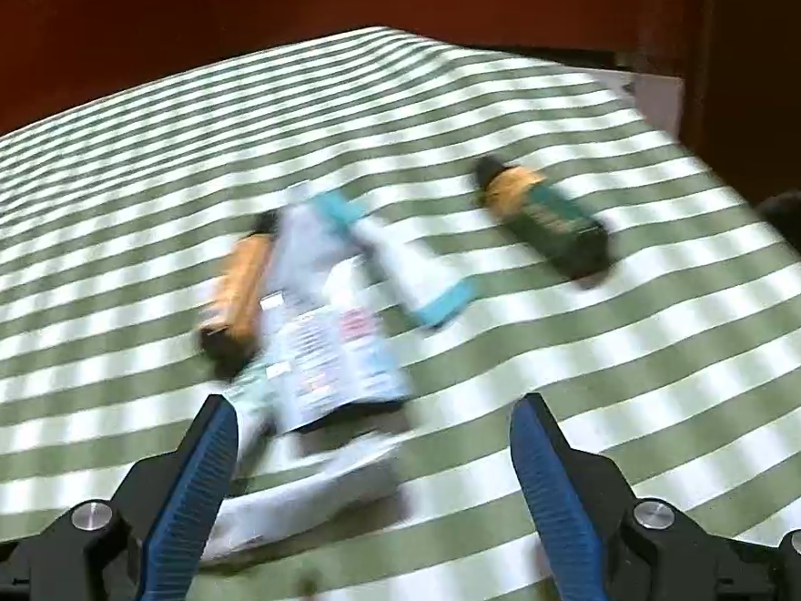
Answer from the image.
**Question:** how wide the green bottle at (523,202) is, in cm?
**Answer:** 2.4 centimetres

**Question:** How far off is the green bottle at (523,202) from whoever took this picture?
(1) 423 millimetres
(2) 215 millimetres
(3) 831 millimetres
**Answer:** (2) 215 millimetres

